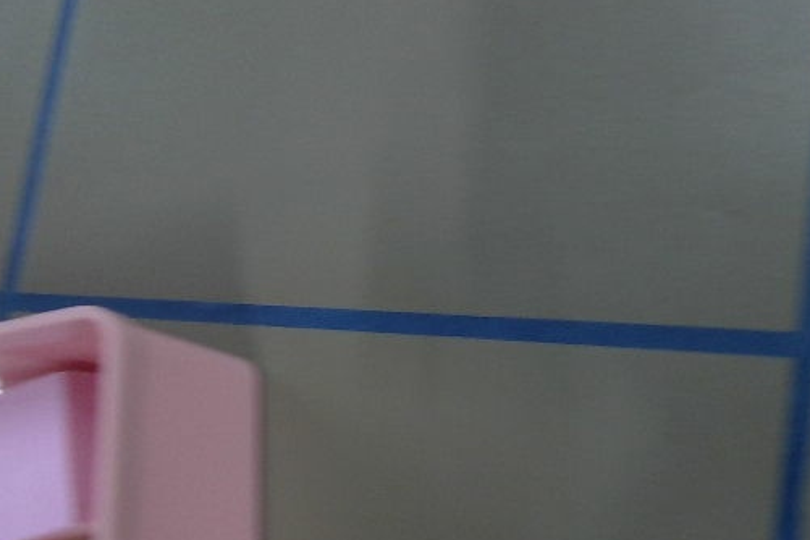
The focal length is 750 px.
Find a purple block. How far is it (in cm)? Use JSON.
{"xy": [33, 430], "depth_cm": 30.5}
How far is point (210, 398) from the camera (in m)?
0.299
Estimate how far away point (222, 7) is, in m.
0.395
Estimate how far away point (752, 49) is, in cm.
31.2
